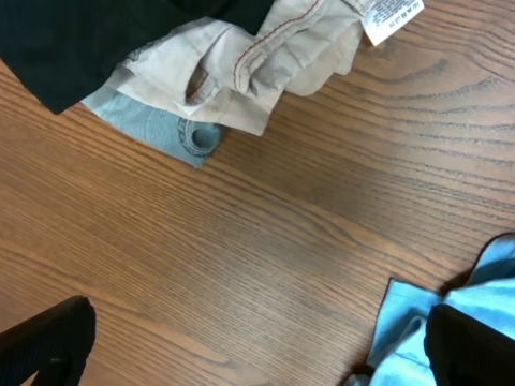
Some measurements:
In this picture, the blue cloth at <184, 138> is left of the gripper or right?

From what I can see, left.

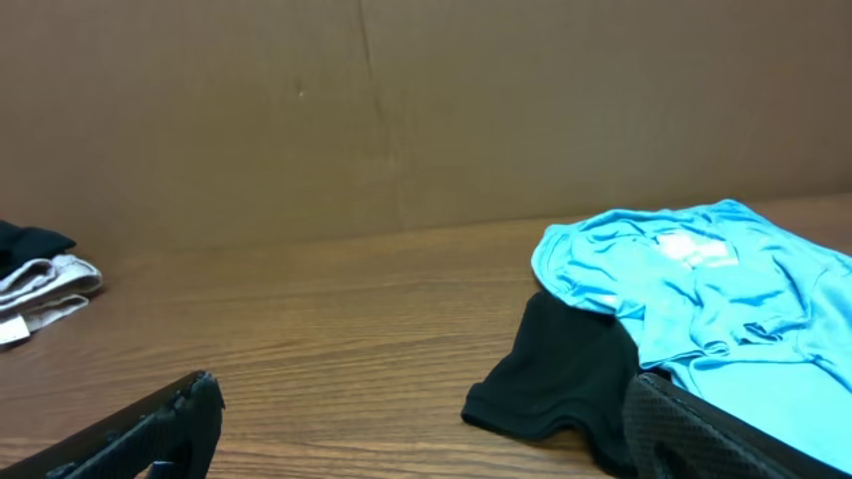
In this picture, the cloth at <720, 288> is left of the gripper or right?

From what I can see, right.

